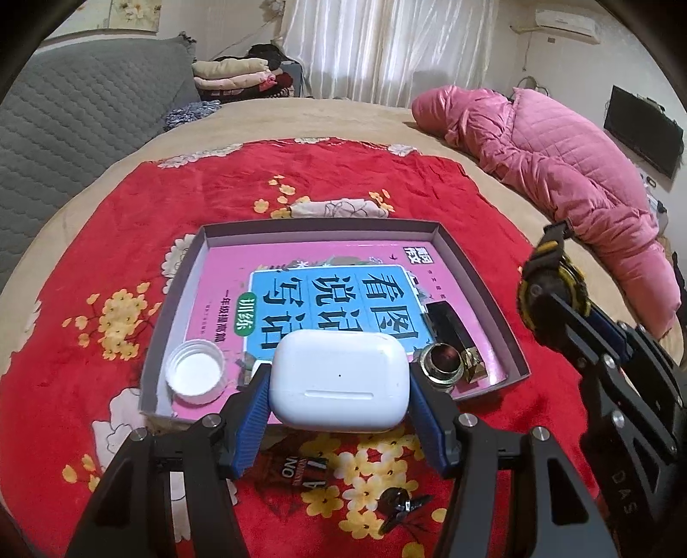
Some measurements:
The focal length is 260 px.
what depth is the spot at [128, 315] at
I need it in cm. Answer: 21.5 cm
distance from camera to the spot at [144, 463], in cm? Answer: 4.9 cm
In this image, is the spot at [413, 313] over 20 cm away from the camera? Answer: yes
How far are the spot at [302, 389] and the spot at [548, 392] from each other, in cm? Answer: 26.1 cm
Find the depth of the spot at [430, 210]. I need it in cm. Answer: 39.9 cm
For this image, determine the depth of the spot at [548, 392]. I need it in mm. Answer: 199 mm
